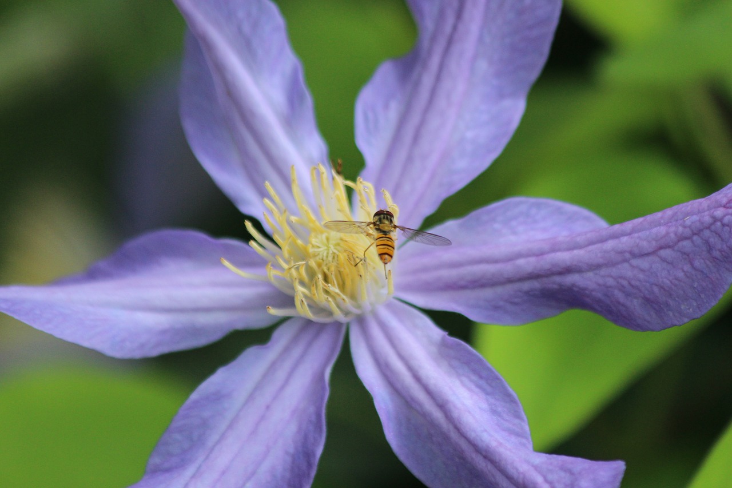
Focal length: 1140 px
- The fly — depth?
Options: 8 cm | 15 cm
- 15 cm
- Would you say the point at (x=665, y=119) or the point at (x=473, y=264) is farther from the camera?
Options: the point at (x=473, y=264) | the point at (x=665, y=119)
- the point at (x=665, y=119)
- Depth of the flower center from the viewer?
Options: 16 cm | 8 cm | 29 cm | 53 cm
- 16 cm
- what is distance between the fly near (x=384, y=234) and the flower center near (x=322, y=250)
Roughly is fine.
- 1 cm
